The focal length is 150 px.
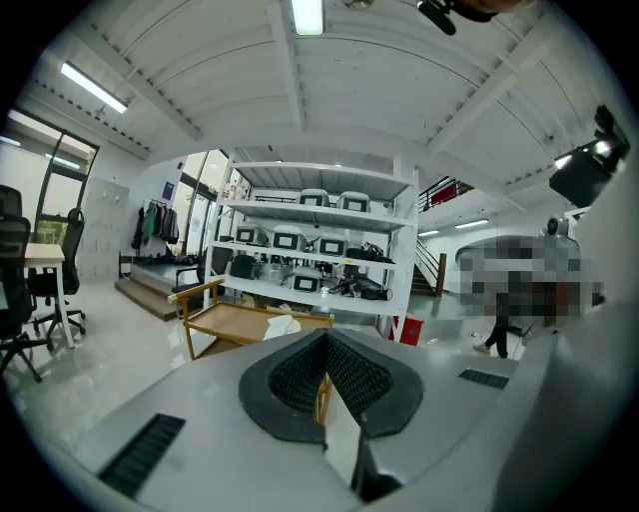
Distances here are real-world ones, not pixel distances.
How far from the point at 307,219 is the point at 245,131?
1.788 metres

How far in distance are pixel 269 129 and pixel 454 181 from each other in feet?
16.171

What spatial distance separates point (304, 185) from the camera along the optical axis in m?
1.743

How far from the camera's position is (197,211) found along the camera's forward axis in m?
4.180

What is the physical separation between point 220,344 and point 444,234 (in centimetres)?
667.8

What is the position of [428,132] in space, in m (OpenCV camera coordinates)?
(1.435, -1.663, 1.447)

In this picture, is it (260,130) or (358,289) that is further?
(260,130)

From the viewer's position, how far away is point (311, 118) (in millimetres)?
1646

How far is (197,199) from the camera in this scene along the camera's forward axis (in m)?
4.088

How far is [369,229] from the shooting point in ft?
5.882

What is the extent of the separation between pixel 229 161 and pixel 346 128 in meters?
1.604

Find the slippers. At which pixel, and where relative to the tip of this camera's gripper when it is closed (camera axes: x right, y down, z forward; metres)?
(283, 324), offset (-0.173, 0.235, 0.477)

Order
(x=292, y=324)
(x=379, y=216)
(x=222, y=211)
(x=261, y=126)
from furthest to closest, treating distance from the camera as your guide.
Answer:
(x=222, y=211)
(x=261, y=126)
(x=379, y=216)
(x=292, y=324)

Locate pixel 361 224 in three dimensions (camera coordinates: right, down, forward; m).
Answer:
(0.433, -0.341, 1.617)

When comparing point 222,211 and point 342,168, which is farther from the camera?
point 222,211

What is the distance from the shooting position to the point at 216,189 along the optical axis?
4909mm

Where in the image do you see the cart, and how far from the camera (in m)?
[232,320], 0.612 m

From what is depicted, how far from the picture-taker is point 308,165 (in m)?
1.276

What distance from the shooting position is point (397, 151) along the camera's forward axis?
1771 mm
